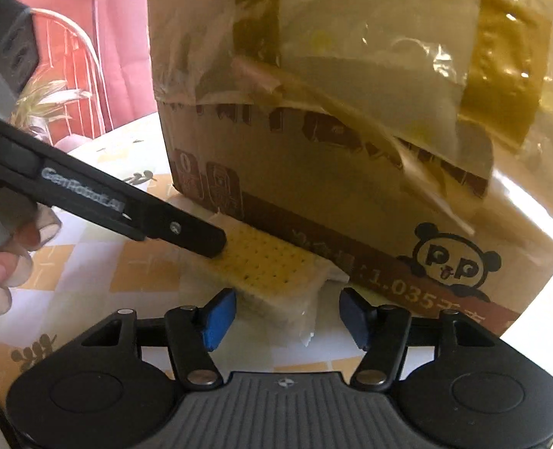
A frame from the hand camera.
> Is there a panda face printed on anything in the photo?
Yes, there is one.
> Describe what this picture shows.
A black gripper points at a small, shiny yellowish wrapped item on a checked surface, beside a large glossy gold and brown package with a panda print, while a hand holds a black object at the left.
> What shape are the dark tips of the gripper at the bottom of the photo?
The tips are rounded, like short stubby cylinders.
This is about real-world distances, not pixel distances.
> Now find how far the point at (433, 276) is from the point at (85, 135). A rough figure will do.
578 mm
> Can you measure the spot seen at (365, 105) to the point at (252, 174)? A rough figure will do.
91 mm
> Identify whichever of the point at (241, 39) and the point at (85, 135) lies farther from the camera.
the point at (85, 135)
